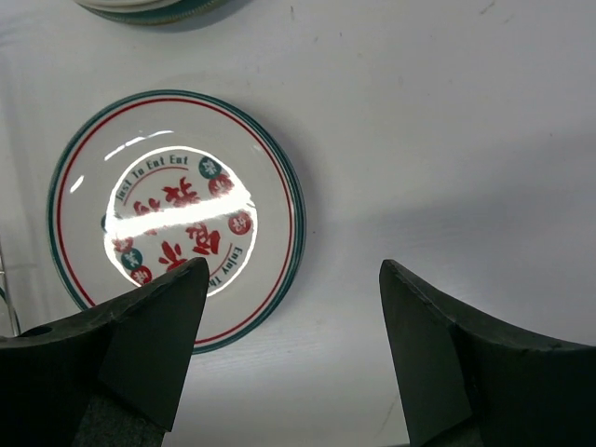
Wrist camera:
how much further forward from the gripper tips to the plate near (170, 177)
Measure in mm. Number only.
137
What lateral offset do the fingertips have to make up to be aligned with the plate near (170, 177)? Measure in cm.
10.6 to the left
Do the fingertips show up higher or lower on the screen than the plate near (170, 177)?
lower
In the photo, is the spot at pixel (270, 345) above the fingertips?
no
